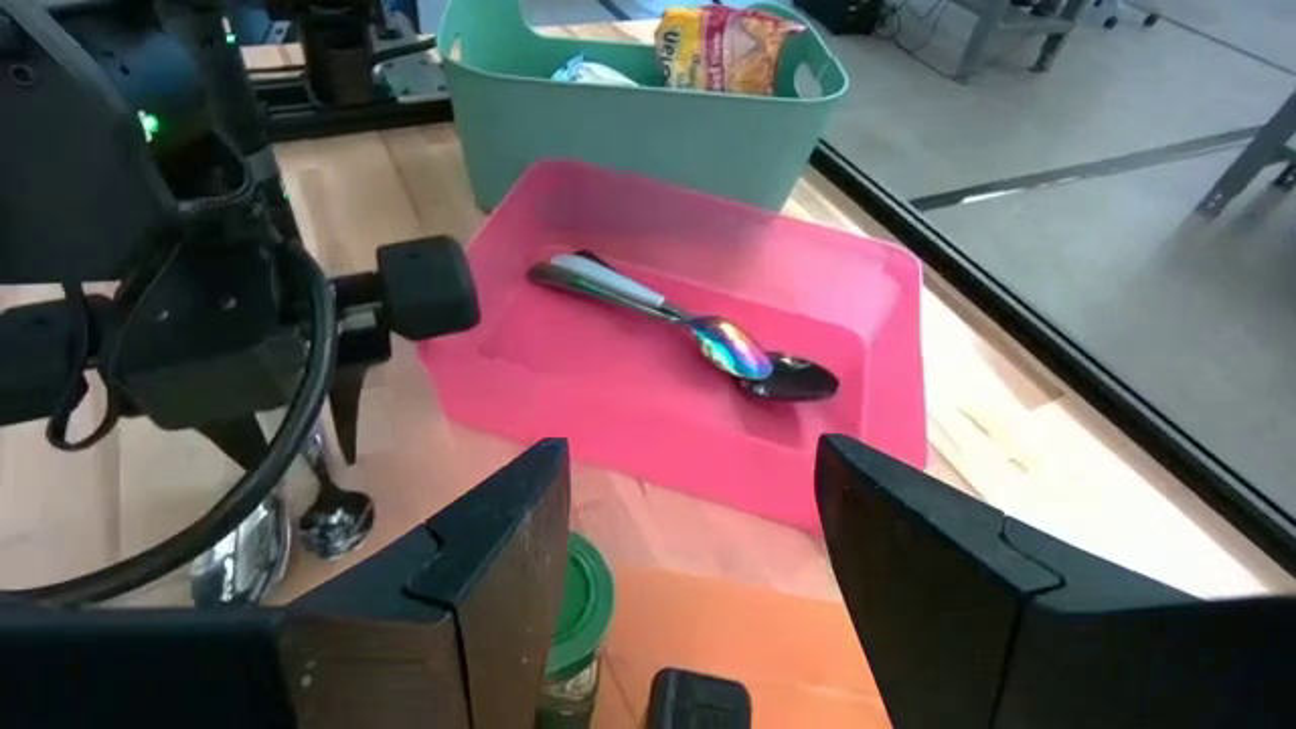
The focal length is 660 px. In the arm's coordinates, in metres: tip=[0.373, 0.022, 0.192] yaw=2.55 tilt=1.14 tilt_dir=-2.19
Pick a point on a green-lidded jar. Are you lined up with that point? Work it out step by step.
Green-lidded jar: at (582, 638)
Where the gripper would land, going straight down: (658, 712)
Offset right in the picture: about -0.023 m
Offset up in the picture: about 0.011 m
Picture right, in the arm's axes = (cos(yaw), sin(yaw)) = (cos(2.55), sin(2.55)) = (-0.830, 0.558)
Picture up, in the arm's axes = (-sin(yaw), cos(yaw)) = (-0.558, -0.830)
Move = offset right * picture right + offset up * picture up = -0.023 * (-0.830, 0.558) + 0.011 * (-0.558, -0.830) = (0.013, -0.022) m
Target = tip + move = (0.373, 0.022) + (0.013, -0.022) = (0.386, 0.000) m
Length of the move = sqrt(0.013^2 + (-0.022)^2) = 0.026 m
Lined up (within 0.02 m)? 0.026 >= 0.02, so no
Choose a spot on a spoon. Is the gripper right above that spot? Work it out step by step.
Spoon: at (798, 383)
Where the gripper would land, going straight down: (658, 712)
Offset right in the picture: about 0.090 m
Offset up in the picture: about 0.203 m
Picture right, in the arm's axes = (cos(yaw), sin(yaw)) = (cos(2.55), sin(2.55)) = (-0.830, 0.558)
Picture up, in the arm's axes = (-sin(yaw), cos(yaw)) = (-0.558, -0.830)
Move = offset right * picture right + offset up * picture up = 0.090 * (-0.830, 0.558) + 0.203 * (-0.558, -0.830) = (-0.188, -0.118) m
Target = tip + move = (0.373, 0.022) + (-0.188, -0.118) = (0.185, -0.096) m
Length of the move = sqrt((-0.188)^2 + (-0.118)^2) = 0.222 m
Lined up (within 0.02 m)? 0.222 >= 0.02, so no
